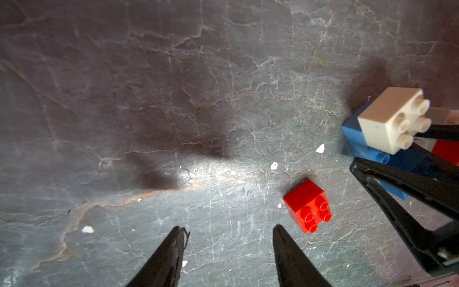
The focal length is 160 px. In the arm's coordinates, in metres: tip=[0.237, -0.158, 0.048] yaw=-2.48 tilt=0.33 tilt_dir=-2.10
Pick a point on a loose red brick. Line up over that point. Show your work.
Loose red brick: at (308, 206)
Spot straight below the gripper: (213, 193)
Gap right in the picture ≈ 0.079 m
Gap up in the picture ≈ -0.017 m
Picture right, in the arm's axes = (cos(yaw), sin(yaw)) = (cos(-2.48), sin(-2.48)) = (-0.789, -0.614)
Picture up, in the arm's axes = (-sin(yaw), cos(yaw)) = (0.614, -0.789)
Move = gap right · picture right + gap up · picture up = 0.079 · (-0.789, -0.614) + (-0.017) · (0.614, -0.789) = (-0.073, -0.035) m
New position = tip + move = (0.237, -0.158) + (-0.073, -0.035) = (0.164, -0.193) m
Distance to move = √((-0.073)² + (-0.035)²) = 0.081 m
Lined up to begin with (within 0.02 m)? 0.081 ≥ 0.02, so no
